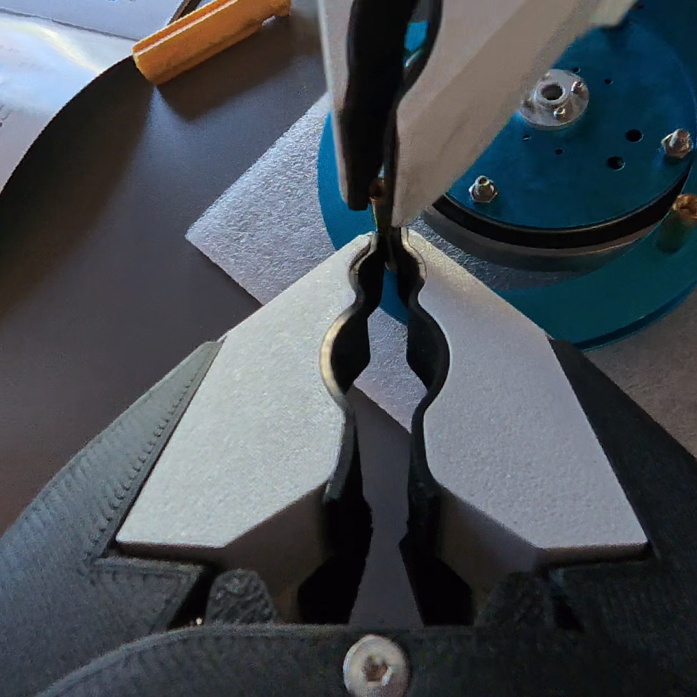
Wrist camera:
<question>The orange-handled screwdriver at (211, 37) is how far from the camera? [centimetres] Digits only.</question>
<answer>21.9</answer>
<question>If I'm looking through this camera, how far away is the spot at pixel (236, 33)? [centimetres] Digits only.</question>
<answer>22.2</answer>
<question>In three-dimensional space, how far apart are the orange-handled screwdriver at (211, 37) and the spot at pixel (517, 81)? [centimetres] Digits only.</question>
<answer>17.7</answer>
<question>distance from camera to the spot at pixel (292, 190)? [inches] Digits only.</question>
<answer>7.6</answer>
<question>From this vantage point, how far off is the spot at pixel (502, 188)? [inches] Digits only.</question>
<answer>5.5</answer>
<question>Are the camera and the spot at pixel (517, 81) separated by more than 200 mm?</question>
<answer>no</answer>
